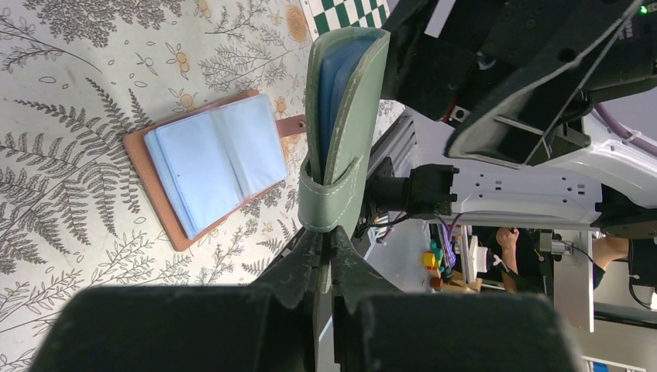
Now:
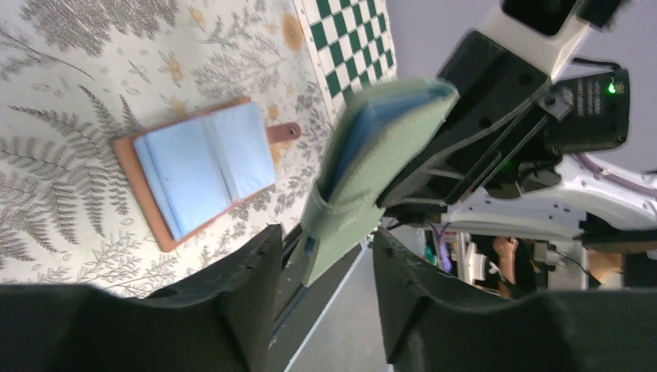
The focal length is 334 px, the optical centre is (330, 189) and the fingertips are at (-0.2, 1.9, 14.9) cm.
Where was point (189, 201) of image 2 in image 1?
[201, 197]
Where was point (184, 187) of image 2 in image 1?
[195, 183]
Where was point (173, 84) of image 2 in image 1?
[181, 77]
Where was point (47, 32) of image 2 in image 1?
[53, 22]
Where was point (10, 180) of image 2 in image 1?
[20, 179]
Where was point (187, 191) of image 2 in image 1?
[198, 187]
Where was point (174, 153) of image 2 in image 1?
[184, 148]
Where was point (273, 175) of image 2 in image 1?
[283, 170]
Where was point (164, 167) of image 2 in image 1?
[175, 163]
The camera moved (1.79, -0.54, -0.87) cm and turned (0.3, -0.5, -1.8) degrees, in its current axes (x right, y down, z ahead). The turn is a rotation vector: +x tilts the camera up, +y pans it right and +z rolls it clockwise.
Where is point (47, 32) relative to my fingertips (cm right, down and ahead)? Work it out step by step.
Match in image 1: (53, 22)
Lens distortion: small
Corrected for the turn = (53, 22) rotated by (-0.3, 0.5, 1.8) degrees = (64, 17)
Parallax in x = 64 - 47 = 17 px
Pixels from centre = 64 - 330 = -266 px
Depth = (focal length * move right - pixels from centre * move ahead) / parallax = (334 * 1.79 - (-266) * (-0.87)) / 17 = (597.86 - 231.42) / 17 = 366.44 / 17 = 21.6 cm
Right of the camera ≈ -18.5 cm
Down from the camera ≈ -10.3 cm
From the fingertips = (right, down, depth) - fingertips = (-18.5, -10.3, 21.6) - (-0.2, 1.9, 14.9) = (-18.3, -12.2, 6.7) cm
Would closing now pinch that exact spot? no
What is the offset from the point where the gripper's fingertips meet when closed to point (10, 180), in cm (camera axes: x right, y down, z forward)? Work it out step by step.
Match in image 1: (20, 179)
Lens distortion: small
Corrected for the turn = (20, 179) rotated by (-0.3, 0.5, 1.8) degrees = (26, 171)
Parallax in x = 26 - 10 = 16 px
Pixels from centre = 26 - 330 = -304 px
Depth = (focal length * move right - pixels from centre * move ahead) / parallax = (334 * 1.79 - (-304) * (-0.87)) / 16 = (597.86 - 264.48) / 16 = 333.38 / 16 = 20.8 cm
Right of the camera ≈ -20.2 cm
Down from the camera ≈ -0.5 cm
From the fingertips = (right, down, depth) - fingertips = (-20.2, -0.5, 20.8) - (-0.2, 1.9, 14.9) = (-20.0, -2.4, 5.9) cm
Would closing now pinch that exact spot? no
